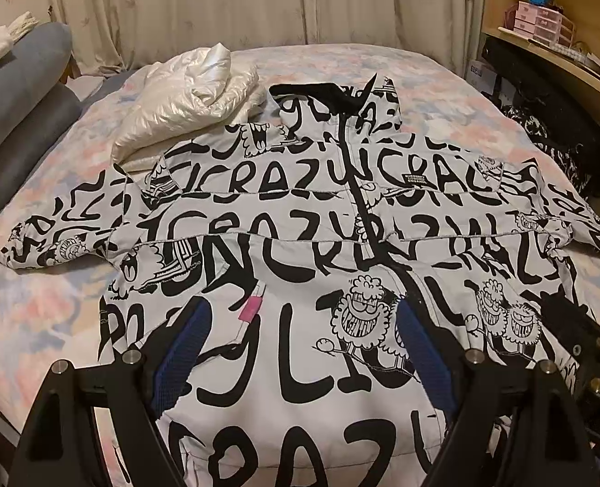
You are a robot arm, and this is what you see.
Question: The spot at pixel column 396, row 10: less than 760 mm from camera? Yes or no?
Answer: no

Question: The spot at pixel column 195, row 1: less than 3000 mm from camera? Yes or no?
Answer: yes

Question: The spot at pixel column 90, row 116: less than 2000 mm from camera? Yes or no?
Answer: yes

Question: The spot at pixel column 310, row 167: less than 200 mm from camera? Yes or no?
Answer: no

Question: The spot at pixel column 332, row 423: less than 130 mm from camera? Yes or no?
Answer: no

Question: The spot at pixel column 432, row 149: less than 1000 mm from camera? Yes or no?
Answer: yes

